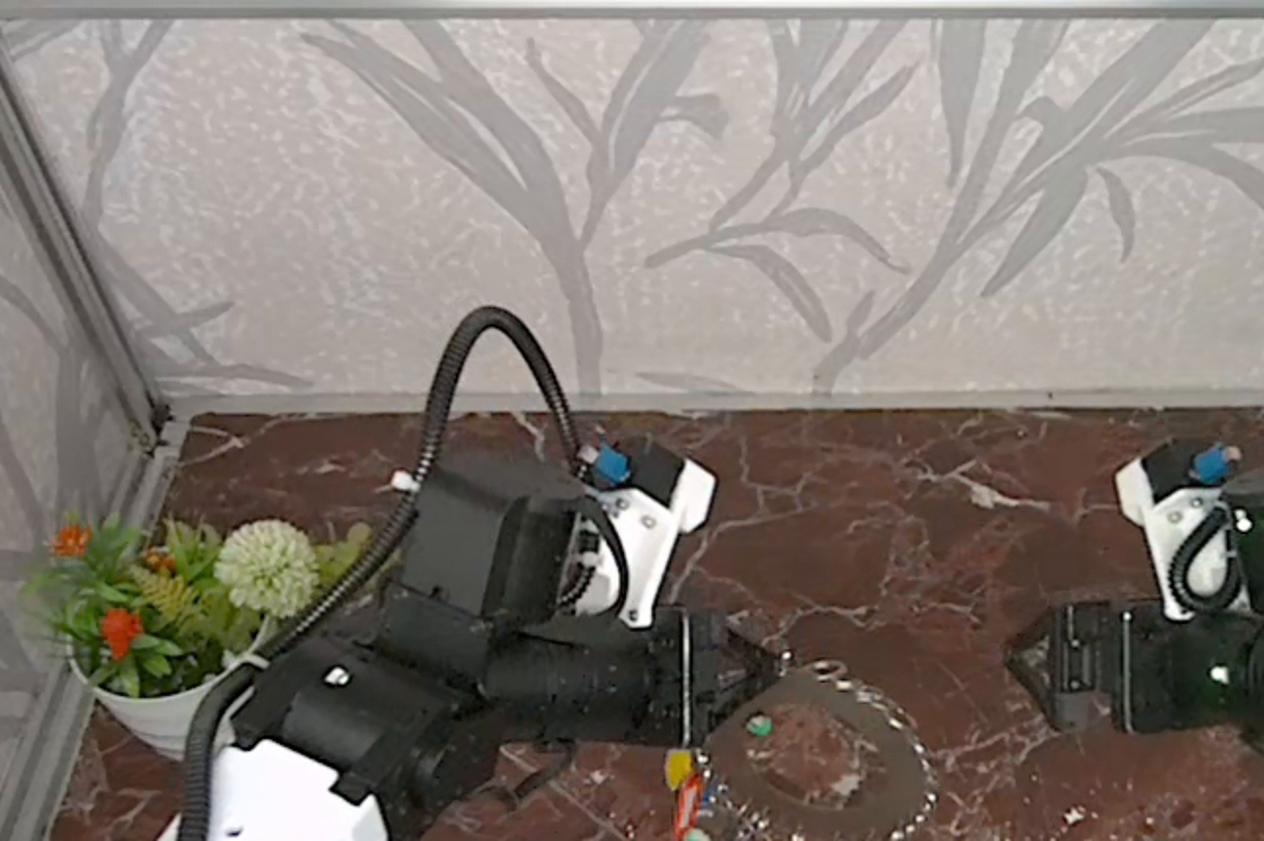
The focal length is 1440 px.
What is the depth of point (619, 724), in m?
0.67
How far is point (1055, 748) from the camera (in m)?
1.03
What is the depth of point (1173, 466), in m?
0.73
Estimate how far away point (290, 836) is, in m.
0.50
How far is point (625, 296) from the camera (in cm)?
120.7
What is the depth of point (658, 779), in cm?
100.8
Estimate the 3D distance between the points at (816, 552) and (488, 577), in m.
0.59
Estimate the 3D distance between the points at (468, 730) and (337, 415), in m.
0.75
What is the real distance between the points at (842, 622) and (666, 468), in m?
0.42
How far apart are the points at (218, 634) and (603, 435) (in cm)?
38.8
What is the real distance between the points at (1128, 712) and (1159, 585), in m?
0.07
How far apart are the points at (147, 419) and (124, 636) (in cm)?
42.0
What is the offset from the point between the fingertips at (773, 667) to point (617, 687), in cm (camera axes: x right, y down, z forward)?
-7.2, 0.0, -9.9
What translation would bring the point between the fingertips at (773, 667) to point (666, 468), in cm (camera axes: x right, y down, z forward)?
-5.3, -10.2, -5.2
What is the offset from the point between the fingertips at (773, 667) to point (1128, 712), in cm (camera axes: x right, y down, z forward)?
17.4, 1.8, -4.7
